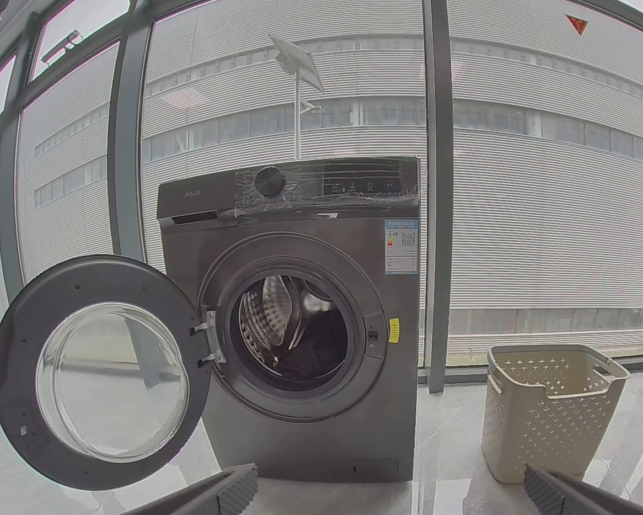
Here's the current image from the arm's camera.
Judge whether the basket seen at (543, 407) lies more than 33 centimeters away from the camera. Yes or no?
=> yes
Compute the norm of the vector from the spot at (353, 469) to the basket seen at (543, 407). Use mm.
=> 529 millimeters
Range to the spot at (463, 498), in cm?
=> 51.5 centimeters
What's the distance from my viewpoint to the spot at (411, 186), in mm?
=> 539 millimeters
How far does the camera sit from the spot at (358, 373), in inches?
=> 23.9 inches
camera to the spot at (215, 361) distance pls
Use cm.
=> 68.2 centimeters
